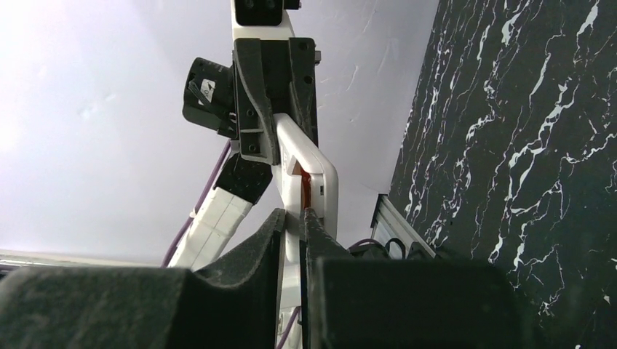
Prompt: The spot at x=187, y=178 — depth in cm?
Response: 74.9 centimetres

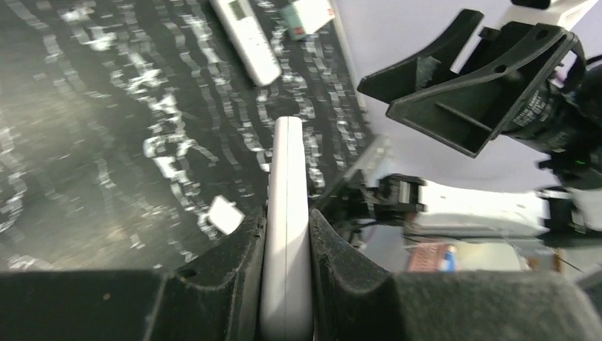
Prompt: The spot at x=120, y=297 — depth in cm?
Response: 3.2 centimetres

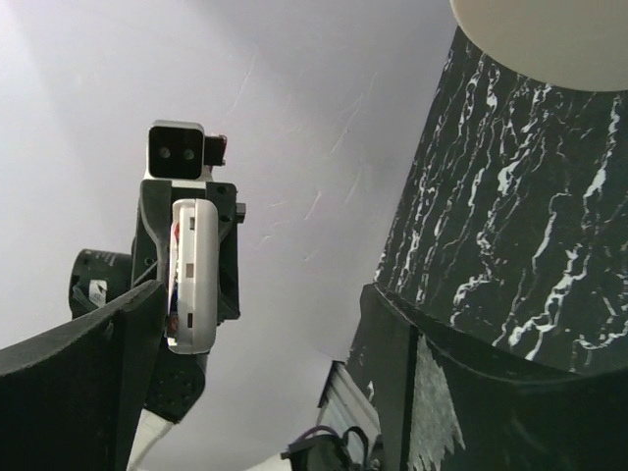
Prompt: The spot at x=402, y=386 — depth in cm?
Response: 10.1 centimetres

